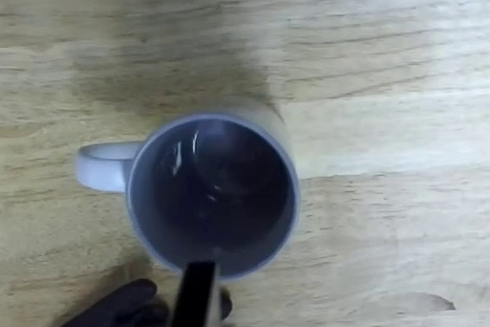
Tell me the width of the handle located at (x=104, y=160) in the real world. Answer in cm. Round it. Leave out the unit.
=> 3
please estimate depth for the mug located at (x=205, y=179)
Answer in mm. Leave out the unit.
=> 456
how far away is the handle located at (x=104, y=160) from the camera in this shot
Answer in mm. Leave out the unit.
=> 358
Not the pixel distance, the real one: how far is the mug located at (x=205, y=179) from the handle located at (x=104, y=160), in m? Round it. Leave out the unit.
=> 0.11
